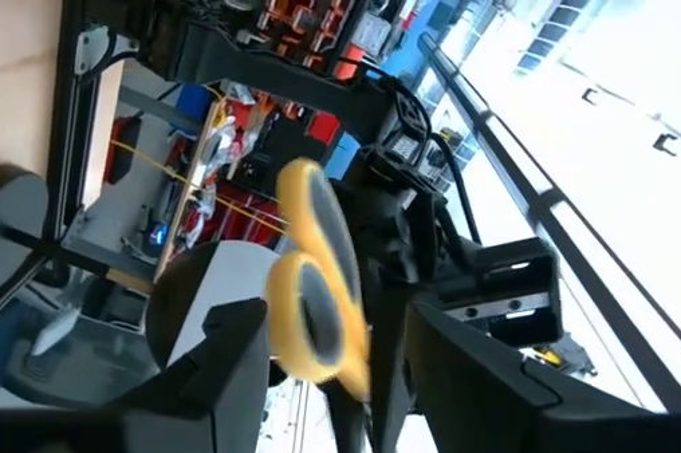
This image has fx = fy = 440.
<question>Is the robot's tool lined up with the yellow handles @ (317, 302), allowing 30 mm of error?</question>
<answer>Yes</answer>
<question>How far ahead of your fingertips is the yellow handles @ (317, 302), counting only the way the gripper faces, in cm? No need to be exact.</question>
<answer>Close to 4 cm.</answer>
